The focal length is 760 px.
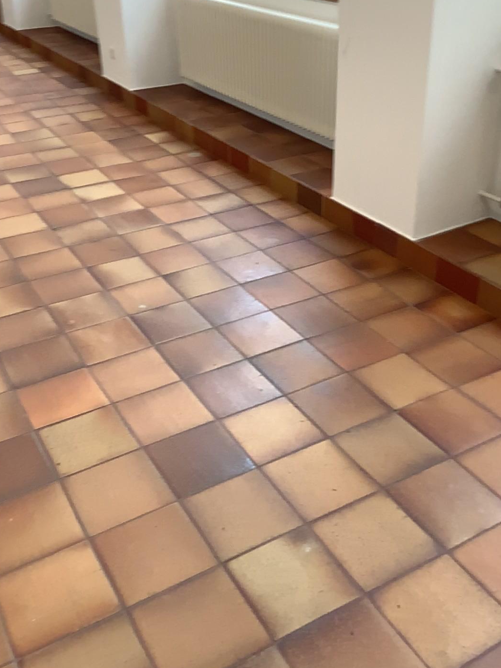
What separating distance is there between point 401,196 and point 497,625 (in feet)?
6.39

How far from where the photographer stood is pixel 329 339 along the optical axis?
2.77 metres

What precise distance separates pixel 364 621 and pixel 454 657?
0.20m

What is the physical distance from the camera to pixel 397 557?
1897 millimetres

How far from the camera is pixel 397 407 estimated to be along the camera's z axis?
2422 mm

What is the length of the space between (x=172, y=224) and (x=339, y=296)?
1076 mm

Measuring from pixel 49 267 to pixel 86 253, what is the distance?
0.19m

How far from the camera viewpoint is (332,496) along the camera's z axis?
82.3 inches

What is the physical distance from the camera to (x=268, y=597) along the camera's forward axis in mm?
1811

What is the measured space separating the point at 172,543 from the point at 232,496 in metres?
0.22

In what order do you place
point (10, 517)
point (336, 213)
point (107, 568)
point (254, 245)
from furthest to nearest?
point (336, 213) > point (254, 245) > point (10, 517) > point (107, 568)

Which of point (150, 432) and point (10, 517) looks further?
point (150, 432)

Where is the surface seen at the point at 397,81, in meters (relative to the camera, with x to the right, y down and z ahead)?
(0.60, -1.03, 3.03)

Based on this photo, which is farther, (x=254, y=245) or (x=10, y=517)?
(x=254, y=245)

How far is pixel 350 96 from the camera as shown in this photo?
3166mm

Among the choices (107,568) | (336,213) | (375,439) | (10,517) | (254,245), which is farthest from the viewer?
(336,213)

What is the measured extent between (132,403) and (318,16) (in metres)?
2.67

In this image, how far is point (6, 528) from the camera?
2010 mm

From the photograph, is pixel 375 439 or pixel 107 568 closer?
pixel 107 568

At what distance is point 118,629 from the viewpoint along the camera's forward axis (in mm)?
1745

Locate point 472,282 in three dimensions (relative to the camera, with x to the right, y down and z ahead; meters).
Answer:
(0.89, -0.21, 3.03)

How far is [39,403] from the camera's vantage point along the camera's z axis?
8.13 feet

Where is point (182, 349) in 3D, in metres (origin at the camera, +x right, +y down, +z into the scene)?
(-0.24, 0.06, 2.73)
